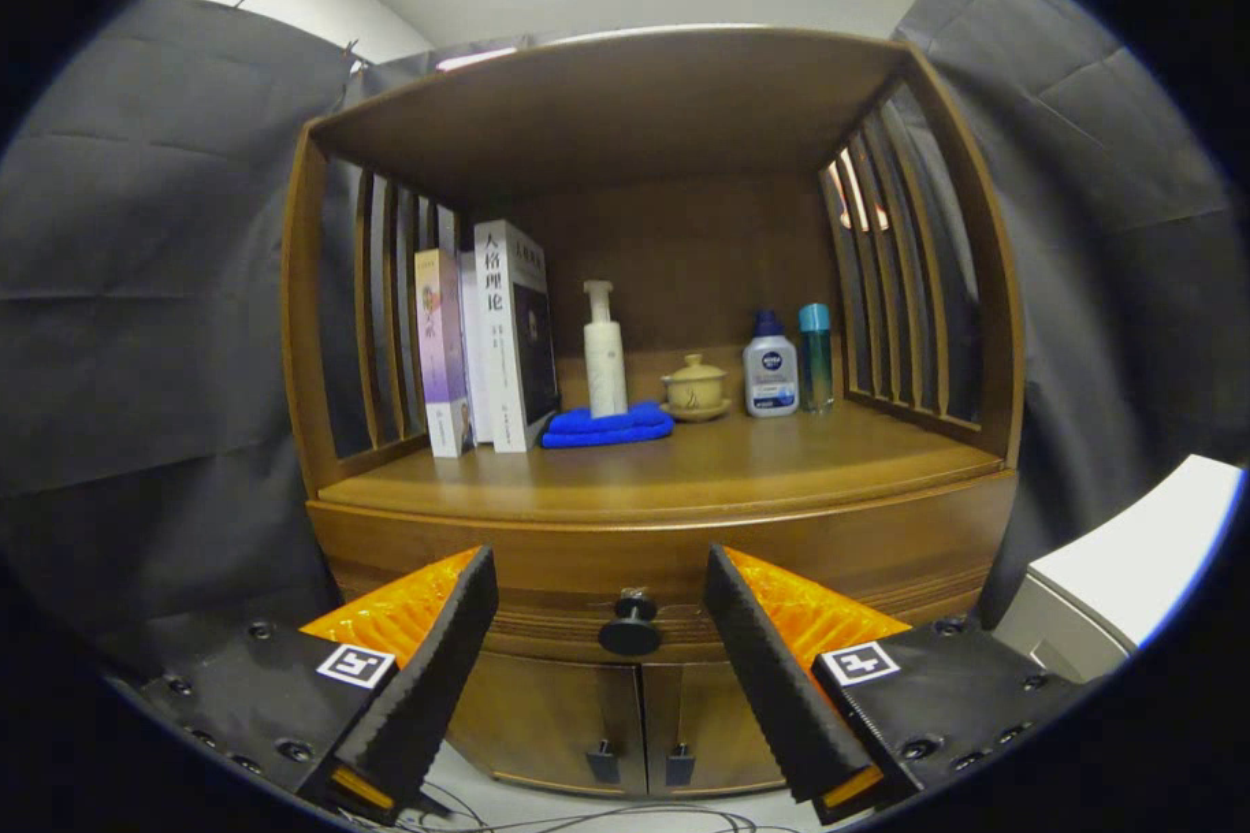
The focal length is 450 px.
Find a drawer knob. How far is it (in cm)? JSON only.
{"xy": [628, 625], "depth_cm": 20.9}
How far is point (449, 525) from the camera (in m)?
0.269
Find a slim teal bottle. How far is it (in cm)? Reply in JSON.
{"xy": [814, 356], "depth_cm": 49.0}
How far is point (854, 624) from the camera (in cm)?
8.2
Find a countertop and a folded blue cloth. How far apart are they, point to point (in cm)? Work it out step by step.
Countertop: pixel (681, 468), depth ≈ 34.5 cm
Folded blue cloth: pixel (609, 426), depth ≈ 45.1 cm
Gap across the image ≈ 6.3 cm
Depth gap = 45.1 - 34.5 = 10.6 cm
Distance = √(gap across the image² + depth gap²) = √(6.3² + 10.6²) = 12.3 cm
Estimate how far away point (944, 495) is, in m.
0.217
